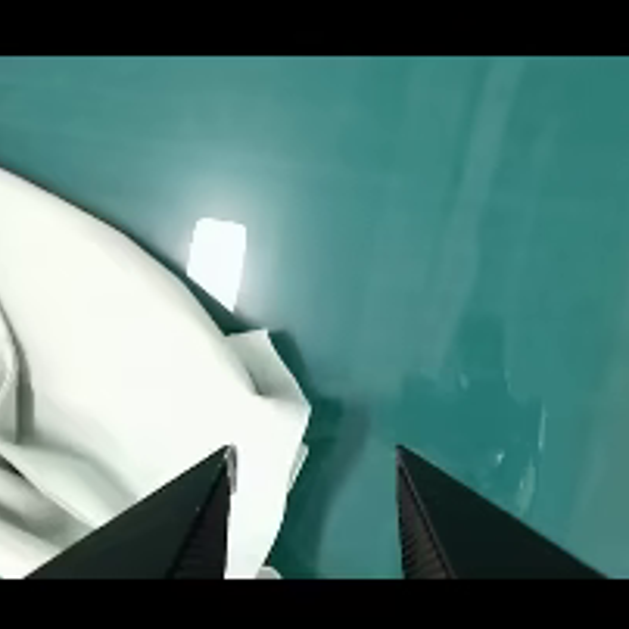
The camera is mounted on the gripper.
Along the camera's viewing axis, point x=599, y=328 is 336 millimeters out.
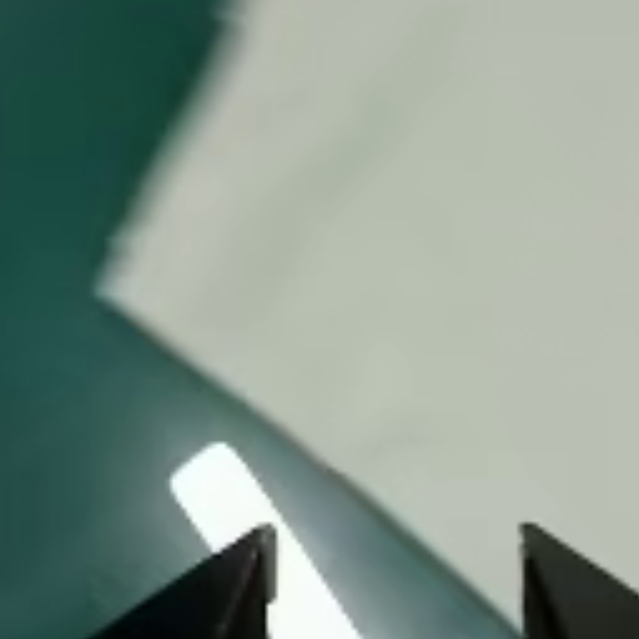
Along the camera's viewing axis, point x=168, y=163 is 381 millimeters out.
